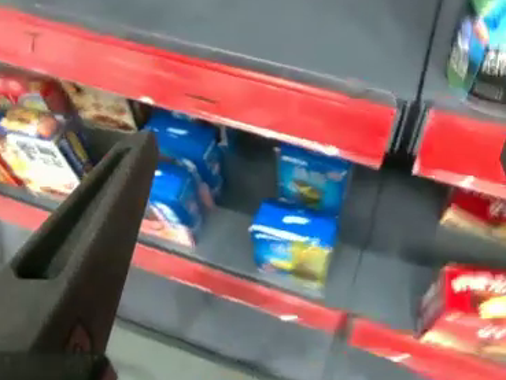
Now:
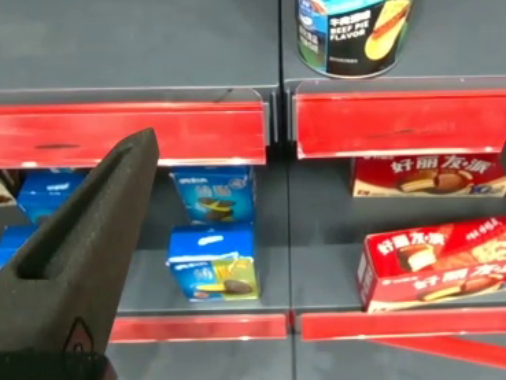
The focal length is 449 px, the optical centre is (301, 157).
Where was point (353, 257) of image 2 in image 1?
[422, 281]
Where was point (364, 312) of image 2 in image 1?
[415, 339]
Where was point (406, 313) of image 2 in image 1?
[459, 356]
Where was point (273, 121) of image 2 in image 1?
[399, 130]
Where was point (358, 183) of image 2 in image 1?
[450, 212]
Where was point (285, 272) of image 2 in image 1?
[352, 273]
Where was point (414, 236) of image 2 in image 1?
[494, 283]
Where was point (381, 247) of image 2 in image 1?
[456, 283]
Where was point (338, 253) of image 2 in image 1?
[409, 272]
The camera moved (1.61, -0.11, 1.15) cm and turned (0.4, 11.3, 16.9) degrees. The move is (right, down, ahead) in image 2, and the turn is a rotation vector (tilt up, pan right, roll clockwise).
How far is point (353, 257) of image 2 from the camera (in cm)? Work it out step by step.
Same point in image 1: (422, 281)
Lens distortion: small
Without the rotation = (422, 281) rotated by (-0.4, -11.3, -16.9) degrees = (362, 253)
Parallax in x = 362 - 353 = 9 px, too small to triangulate
Depth by eye ≈ 65.8 cm
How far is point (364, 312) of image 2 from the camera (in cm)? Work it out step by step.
Same point in image 1: (415, 339)
Lens distortion: small
Without the rotation = (415, 339) rotated by (-0.4, -11.3, -16.9) degrees = (372, 308)
Parallax in x = 372 - 364 = 8 px, too small to triangulate
Depth by eye ≈ 61.5 cm
